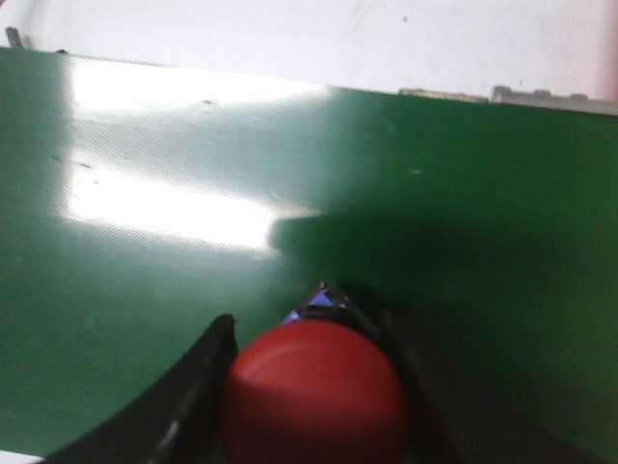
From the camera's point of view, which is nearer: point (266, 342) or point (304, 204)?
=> point (266, 342)
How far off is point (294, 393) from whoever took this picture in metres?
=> 0.083
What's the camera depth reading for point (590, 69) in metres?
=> 0.241
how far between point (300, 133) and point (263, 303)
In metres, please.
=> 0.065
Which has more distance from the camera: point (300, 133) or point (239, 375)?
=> point (300, 133)
